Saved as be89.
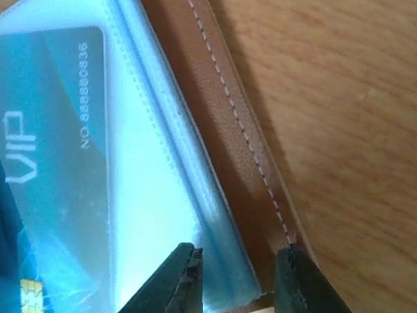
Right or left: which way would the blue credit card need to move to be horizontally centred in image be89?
Right.
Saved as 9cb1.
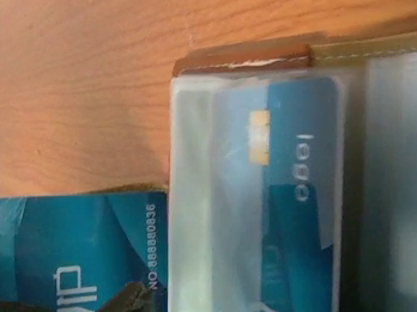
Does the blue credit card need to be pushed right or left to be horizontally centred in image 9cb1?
Left.
